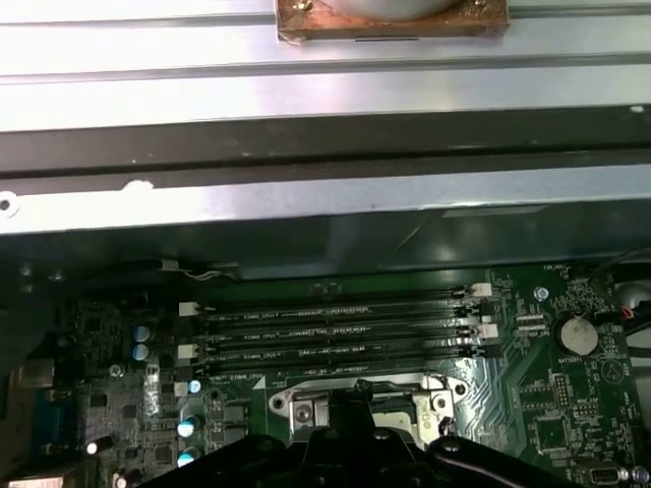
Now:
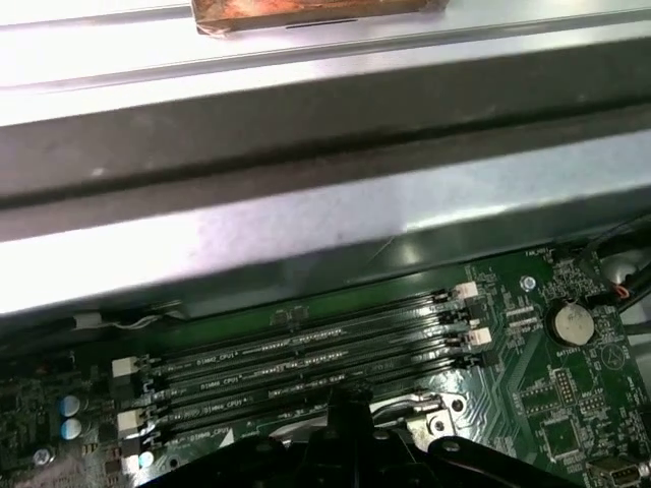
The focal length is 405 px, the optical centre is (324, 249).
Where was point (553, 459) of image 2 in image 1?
[541, 451]
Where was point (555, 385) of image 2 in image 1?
[553, 388]
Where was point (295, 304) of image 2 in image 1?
[331, 281]
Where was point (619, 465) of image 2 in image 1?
[601, 466]
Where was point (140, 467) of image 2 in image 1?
[189, 392]
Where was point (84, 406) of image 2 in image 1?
[151, 336]
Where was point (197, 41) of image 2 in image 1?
[277, 46]
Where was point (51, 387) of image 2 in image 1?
[128, 318]
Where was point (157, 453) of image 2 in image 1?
[203, 384]
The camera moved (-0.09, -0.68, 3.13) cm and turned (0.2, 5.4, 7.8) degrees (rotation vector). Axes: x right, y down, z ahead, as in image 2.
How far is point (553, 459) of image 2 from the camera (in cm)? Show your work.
Same point in image 1: (541, 451)
Lens distortion: small
Corrected for the turn = (541, 451) rotated by (-0.2, -5.4, -7.8) degrees = (518, 416)
Disparity in y = 416 - 459 = -43 px
Pixels from centre = 416 - 249 = 167 px
Depth = (focal length * move down - pixels from centre * move ahead) / disparity = (405 * (-0.68) - 167 * 3.13) / (-43) = (-275.4 - 522.71) / (-43) = -798.11 / (-43) = 18.6 cm
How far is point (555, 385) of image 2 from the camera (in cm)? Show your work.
Same point in image 1: (553, 388)
Lens distortion: small
Corrected for the turn = (553, 388) rotated by (-0.2, -5.4, -7.8) degrees = (521, 354)
Disparity in x = 521 - 555 = -34 px
Pixels from centre = 521 - 324 = 197 px
Depth = (focal length * move right - pixels from centre * move ahead) / disparity = (405 * (-0.09) - 197 * 3.13) / (-34) = (-36.45 - 616.61) / (-34) = -653.06 / (-34) = 19.2 cm
